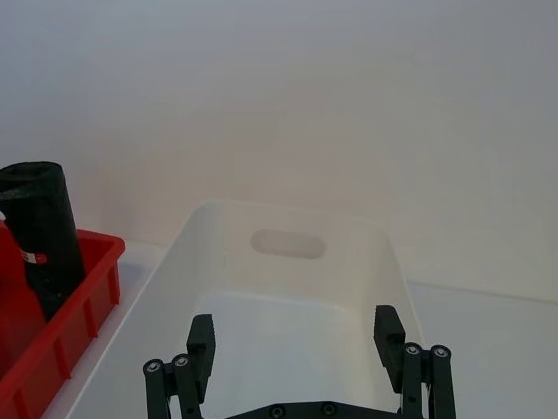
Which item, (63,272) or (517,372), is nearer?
(63,272)

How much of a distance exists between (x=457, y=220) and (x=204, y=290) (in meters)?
0.296

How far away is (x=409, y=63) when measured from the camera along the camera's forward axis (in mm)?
376

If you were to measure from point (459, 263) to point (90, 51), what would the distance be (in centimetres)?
48.3

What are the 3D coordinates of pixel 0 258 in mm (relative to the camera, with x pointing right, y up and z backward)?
(-299, -53, -425)

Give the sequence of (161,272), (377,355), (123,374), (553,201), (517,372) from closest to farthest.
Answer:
(123,374) → (161,272) → (377,355) → (517,372) → (553,201)

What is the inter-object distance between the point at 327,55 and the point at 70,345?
0.351 meters

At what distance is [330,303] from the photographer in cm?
43.2

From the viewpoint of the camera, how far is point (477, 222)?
44.5cm

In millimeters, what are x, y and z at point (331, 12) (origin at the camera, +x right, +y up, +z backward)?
(50, 186, -364)

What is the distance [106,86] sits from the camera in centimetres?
42.7

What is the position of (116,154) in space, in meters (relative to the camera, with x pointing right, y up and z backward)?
(-0.192, 0.065, -0.466)

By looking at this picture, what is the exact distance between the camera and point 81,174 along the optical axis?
48.6 centimetres

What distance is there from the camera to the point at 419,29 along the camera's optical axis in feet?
1.183

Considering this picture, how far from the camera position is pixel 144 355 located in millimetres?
285

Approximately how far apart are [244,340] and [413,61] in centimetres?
31.9

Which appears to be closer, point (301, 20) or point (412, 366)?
point (412, 366)

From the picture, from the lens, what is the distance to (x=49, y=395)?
31.7 cm

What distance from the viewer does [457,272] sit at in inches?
19.01

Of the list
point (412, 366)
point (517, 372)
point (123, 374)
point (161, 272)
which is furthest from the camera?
point (517, 372)

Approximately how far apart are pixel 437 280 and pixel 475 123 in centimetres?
20.3

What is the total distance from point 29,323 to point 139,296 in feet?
0.646
